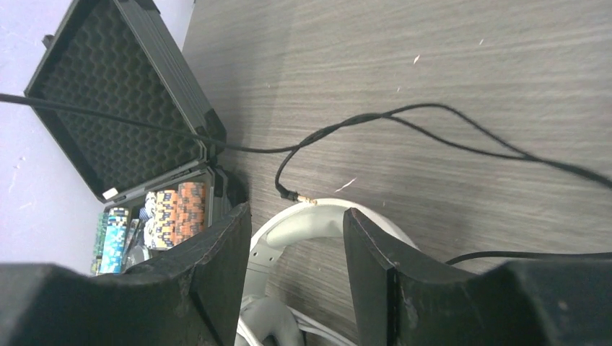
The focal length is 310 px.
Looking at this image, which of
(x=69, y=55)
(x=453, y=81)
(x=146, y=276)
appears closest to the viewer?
(x=146, y=276)

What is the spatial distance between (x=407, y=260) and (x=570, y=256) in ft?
0.518

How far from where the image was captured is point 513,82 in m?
0.212

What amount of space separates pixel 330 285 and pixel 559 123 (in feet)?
0.671

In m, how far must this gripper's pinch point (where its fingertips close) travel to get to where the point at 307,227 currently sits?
0.112

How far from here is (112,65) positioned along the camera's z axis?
37.8 centimetres

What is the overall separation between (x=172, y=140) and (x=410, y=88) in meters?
0.286

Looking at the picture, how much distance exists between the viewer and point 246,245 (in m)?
0.139

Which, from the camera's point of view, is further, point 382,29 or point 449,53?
point 382,29

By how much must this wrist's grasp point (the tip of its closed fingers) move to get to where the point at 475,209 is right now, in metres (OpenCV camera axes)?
(0.122, 0.004, 0.063)

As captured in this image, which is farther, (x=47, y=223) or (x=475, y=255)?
(x=47, y=223)

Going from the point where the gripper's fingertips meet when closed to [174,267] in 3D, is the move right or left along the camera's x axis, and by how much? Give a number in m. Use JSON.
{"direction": "left", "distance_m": 0.029}

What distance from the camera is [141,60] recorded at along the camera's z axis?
351mm

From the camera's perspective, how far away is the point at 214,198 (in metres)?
0.331

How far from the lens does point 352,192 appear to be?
0.279 metres

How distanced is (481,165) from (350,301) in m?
0.147

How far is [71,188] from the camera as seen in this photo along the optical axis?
56.0 centimetres

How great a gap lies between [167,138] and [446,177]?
324 millimetres

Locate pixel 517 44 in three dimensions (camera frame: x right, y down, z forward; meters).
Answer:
(0.150, -0.092, 0.215)

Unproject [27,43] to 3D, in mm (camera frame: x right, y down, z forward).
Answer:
(-434, -211, 489)

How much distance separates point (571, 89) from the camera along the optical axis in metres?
0.190

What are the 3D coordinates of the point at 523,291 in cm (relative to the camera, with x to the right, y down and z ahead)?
(2.4, 1.3, 3.4)

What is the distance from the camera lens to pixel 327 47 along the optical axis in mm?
335

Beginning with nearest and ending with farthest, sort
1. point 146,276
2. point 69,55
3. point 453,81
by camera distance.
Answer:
point 146,276 → point 453,81 → point 69,55

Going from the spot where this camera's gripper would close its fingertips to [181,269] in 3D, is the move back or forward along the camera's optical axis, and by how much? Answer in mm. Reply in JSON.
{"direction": "back", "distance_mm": 74}

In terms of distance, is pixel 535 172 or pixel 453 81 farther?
pixel 453 81

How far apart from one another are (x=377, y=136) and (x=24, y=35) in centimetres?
57.6
